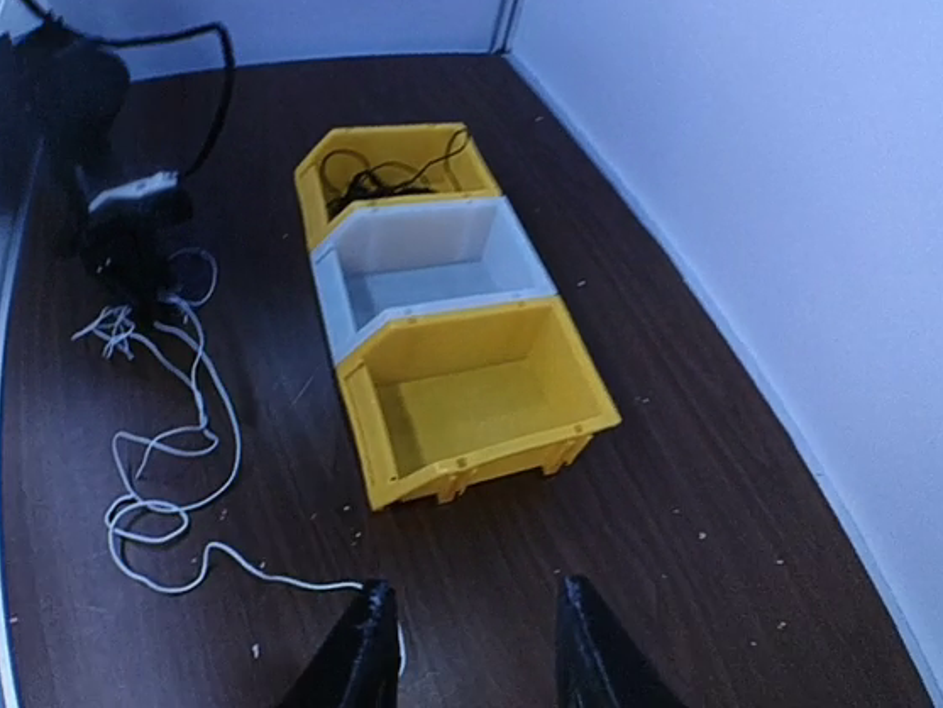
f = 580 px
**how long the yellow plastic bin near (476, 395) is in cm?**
18.2

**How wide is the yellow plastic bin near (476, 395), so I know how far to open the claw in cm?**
12.5

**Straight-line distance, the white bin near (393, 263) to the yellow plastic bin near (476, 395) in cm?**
15.0

